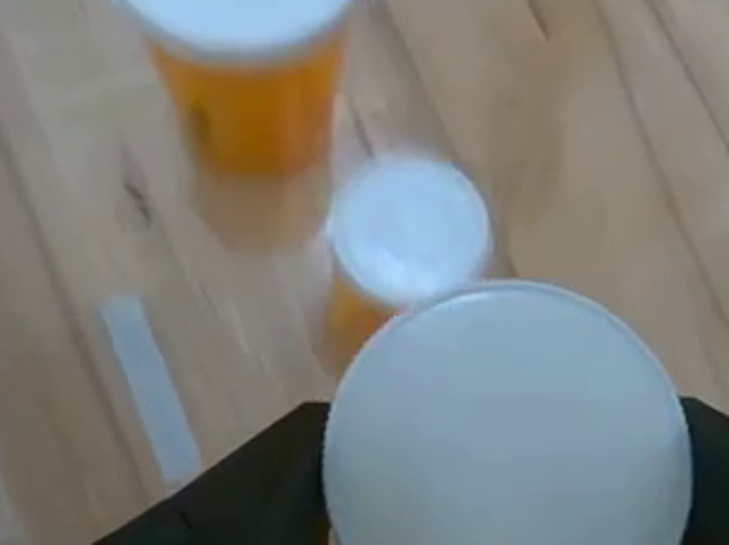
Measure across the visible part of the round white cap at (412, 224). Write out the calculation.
Physical size ≈ 2.9 cm
Edges: (335, 253), (482, 199)
Size in the image = sqrt((482 - 335)^2 + (253 - 199)^2) = 157 px
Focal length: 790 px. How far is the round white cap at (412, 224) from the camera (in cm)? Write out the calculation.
Depth = focal length * physical size / size in the image = 790 * 2.9 / 157 = 14.6 cm
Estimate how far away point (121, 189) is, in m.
0.196
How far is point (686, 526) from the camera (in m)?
0.090
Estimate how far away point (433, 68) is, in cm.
21.7
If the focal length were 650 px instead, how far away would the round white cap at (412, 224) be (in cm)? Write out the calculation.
Depth = focal length * physical size / size in the image = 650 * 2.9 / 157 = 12.0 cm
